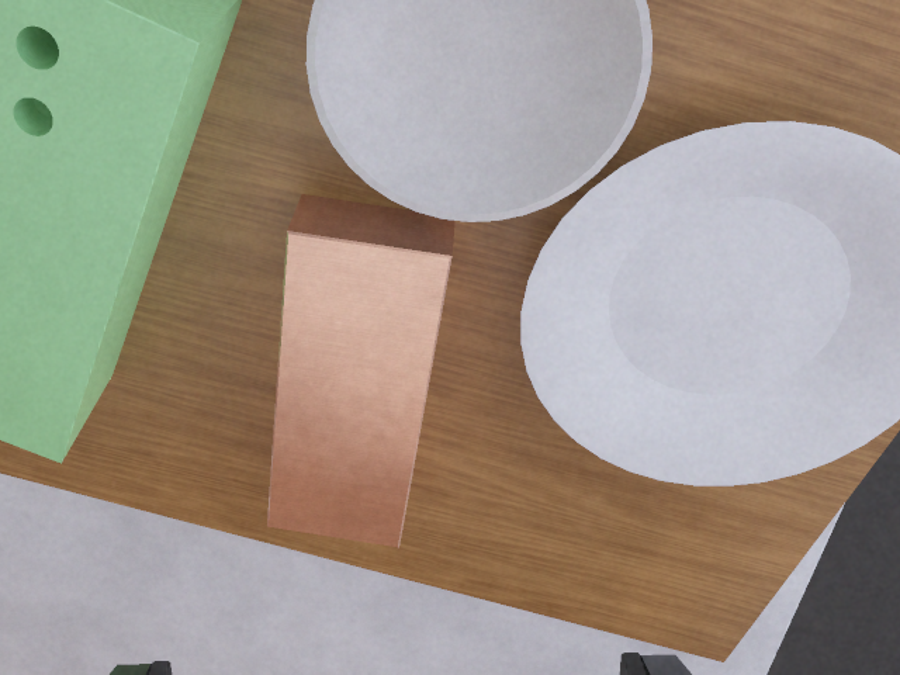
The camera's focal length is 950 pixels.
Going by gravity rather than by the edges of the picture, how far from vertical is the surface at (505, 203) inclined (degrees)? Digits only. 30
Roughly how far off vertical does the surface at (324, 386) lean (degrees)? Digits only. 90
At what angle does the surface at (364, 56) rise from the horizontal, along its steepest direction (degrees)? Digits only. 36
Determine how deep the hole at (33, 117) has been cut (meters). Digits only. 0.015
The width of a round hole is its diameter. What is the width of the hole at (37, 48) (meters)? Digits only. 0.013
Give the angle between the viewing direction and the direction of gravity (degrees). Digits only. 34
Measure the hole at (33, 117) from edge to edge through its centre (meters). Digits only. 0.012
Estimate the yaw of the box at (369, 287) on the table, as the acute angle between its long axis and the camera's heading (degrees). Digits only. 5
